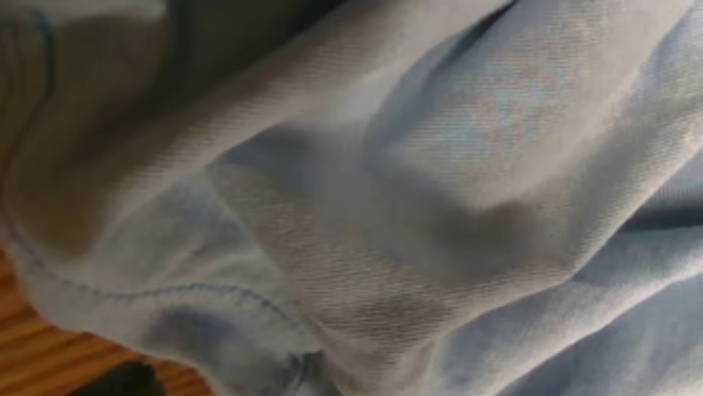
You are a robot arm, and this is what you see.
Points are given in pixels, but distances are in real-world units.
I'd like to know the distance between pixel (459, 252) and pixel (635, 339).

~6.4 centimetres

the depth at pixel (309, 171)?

~14.5 centimetres

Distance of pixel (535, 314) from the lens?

~16.2 centimetres

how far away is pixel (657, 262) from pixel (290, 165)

~8.9 centimetres

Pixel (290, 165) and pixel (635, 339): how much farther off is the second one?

~3.2 centimetres

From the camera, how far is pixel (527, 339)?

~16.4 centimetres

